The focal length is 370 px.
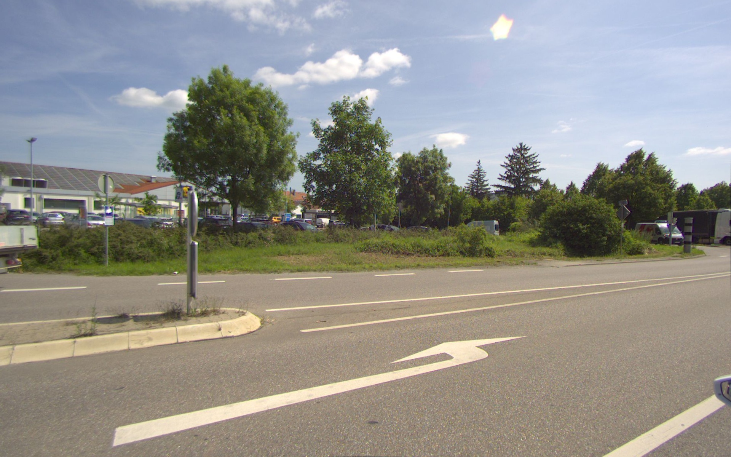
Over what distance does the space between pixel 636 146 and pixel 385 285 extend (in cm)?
4384

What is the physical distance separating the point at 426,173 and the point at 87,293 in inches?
1104

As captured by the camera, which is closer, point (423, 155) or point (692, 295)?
point (692, 295)

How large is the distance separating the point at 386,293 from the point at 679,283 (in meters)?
8.74

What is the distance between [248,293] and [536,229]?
33561 millimetres

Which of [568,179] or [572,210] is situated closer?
[572,210]

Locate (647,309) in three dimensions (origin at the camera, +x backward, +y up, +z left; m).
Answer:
(-7.08, -1.42, -5.26)

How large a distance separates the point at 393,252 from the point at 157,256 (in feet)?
33.6

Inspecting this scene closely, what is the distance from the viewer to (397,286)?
9428mm

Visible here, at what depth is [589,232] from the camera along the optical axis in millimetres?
27212

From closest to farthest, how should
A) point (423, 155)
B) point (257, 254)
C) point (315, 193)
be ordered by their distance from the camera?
point (257, 254), point (315, 193), point (423, 155)

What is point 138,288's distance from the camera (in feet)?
27.3

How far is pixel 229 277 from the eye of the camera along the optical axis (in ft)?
34.6

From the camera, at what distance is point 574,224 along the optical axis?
2759cm

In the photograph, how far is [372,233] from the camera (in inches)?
922

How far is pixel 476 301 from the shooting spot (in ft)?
24.7

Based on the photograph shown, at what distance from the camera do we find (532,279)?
428 inches

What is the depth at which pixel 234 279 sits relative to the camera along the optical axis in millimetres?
10194

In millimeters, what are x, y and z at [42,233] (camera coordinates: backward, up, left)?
(-8539, -51, 7422)

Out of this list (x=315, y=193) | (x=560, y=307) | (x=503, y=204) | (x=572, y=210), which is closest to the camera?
(x=560, y=307)

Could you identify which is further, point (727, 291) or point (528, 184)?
point (528, 184)

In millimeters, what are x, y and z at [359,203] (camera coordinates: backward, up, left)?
(-24052, 1707, 589)

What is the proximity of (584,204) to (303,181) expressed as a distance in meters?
20.8
